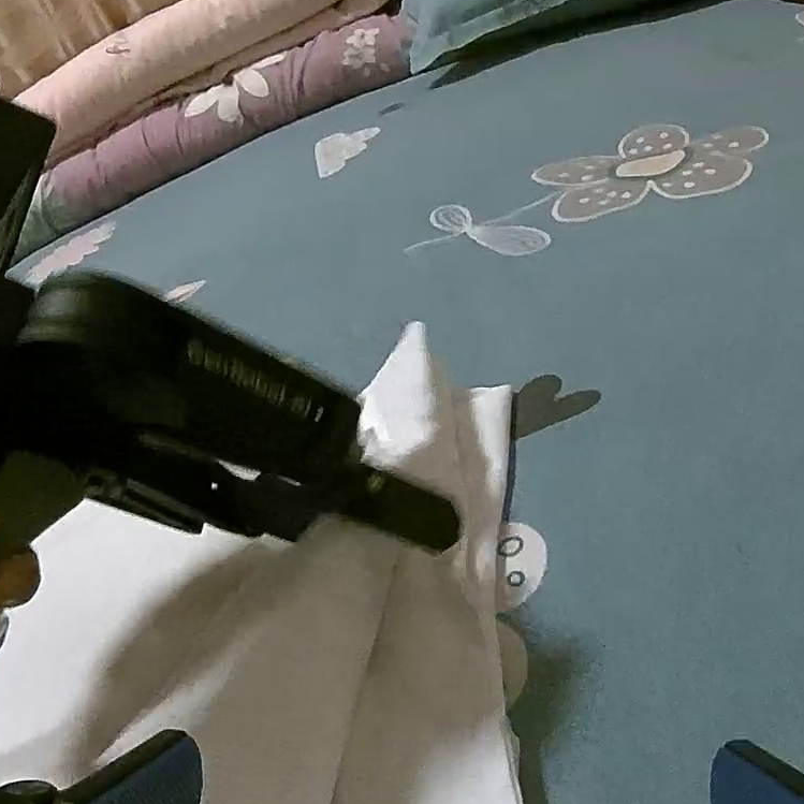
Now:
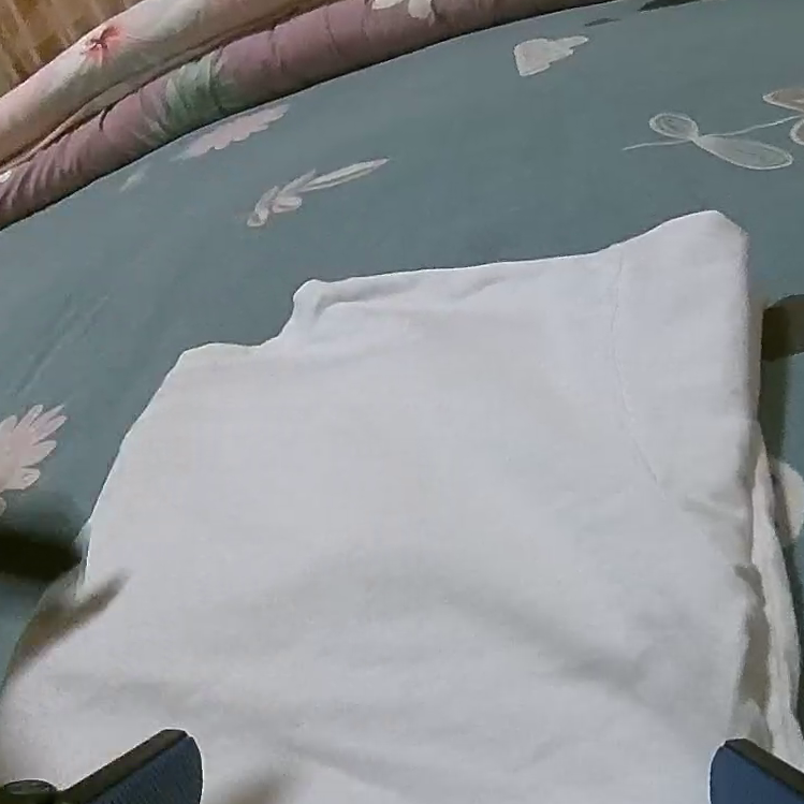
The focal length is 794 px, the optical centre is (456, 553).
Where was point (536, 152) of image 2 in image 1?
[331, 262]
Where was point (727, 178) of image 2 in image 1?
[492, 269]
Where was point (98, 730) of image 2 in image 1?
out of view
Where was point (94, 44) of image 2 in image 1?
out of view
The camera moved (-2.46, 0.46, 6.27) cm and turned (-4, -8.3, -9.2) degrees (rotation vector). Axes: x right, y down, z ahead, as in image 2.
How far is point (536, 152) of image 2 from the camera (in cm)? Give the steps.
In image 1: (331, 262)
Lens distortion: too large to triangulate
Depth ≈ 43.2 cm
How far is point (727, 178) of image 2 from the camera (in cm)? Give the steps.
In image 1: (492, 269)
Lens distortion: too large to triangulate
Depth ≈ 33.6 cm
